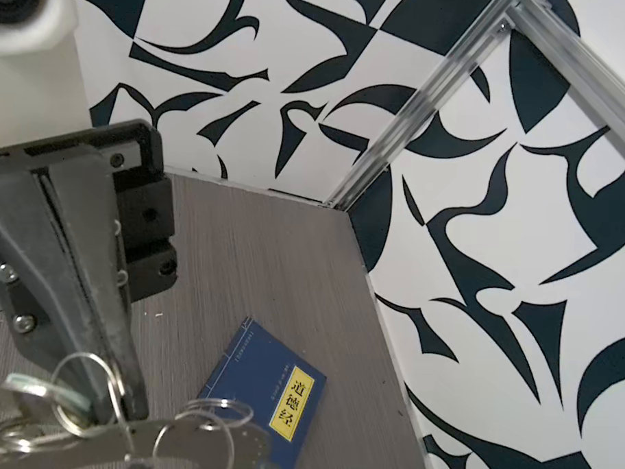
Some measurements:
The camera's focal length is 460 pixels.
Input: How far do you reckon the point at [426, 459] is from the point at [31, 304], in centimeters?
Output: Roughly 67.5 cm in a straight line.
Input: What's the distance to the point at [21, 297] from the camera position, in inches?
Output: About 5.4 in from the camera.
